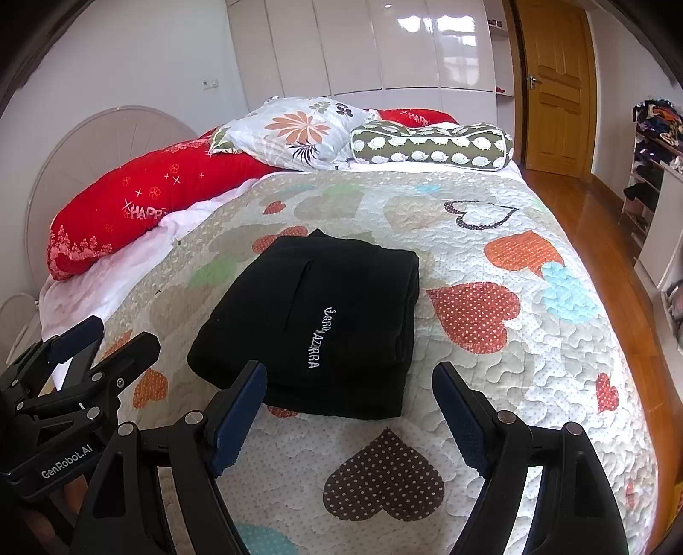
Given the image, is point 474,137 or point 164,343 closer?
point 164,343

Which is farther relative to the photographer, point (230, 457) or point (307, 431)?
point (307, 431)

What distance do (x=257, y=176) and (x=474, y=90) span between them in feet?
5.765

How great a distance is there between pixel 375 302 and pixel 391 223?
20.6 cm

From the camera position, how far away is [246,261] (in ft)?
1.207

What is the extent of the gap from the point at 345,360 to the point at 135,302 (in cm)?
41.2

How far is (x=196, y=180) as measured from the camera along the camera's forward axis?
626 mm

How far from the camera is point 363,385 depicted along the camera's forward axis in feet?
0.581

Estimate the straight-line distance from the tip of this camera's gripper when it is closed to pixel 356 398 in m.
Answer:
0.058

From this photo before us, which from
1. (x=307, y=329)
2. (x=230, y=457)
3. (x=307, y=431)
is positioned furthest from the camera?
(x=307, y=329)

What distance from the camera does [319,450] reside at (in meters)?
0.166

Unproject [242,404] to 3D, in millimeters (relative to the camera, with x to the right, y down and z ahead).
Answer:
(-36, 38, 80)

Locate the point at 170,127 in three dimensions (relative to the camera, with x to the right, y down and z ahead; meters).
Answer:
(-1.253, -1.182, 1.254)

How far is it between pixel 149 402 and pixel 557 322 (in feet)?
1.406

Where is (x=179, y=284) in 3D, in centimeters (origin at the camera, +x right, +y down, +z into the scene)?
(-27.1, -1.6, 36.1)

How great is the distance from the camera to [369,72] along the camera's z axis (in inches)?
57.08

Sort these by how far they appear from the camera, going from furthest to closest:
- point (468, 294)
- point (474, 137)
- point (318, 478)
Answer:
1. point (474, 137)
2. point (468, 294)
3. point (318, 478)

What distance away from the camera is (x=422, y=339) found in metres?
0.220

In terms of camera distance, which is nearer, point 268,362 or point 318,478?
point 318,478

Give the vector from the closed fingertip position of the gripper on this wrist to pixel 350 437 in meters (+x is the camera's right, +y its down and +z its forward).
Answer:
(0.001, 0.067, 0.041)

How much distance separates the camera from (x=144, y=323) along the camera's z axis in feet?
0.997

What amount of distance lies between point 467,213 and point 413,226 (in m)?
0.090

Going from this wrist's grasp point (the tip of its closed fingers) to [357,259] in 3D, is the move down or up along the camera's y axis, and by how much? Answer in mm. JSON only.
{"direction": "up", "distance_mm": 69}

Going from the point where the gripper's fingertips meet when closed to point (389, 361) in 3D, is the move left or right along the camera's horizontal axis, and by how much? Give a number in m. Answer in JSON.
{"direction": "right", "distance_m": 0.028}

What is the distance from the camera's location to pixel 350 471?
0.151m

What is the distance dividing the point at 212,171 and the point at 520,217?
771mm

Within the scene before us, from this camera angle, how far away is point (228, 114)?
1.728 m
